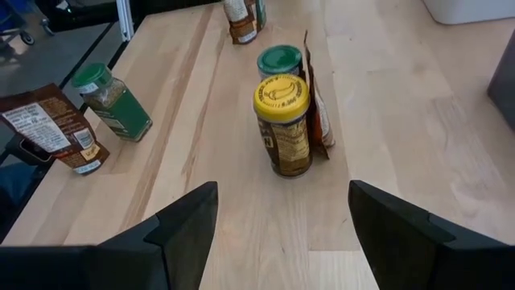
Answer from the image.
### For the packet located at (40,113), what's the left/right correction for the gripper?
266 millimeters left

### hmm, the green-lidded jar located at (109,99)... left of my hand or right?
left

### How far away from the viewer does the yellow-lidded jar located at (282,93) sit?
about 219 millimeters

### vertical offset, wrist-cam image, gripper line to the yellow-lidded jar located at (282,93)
20 millimeters up

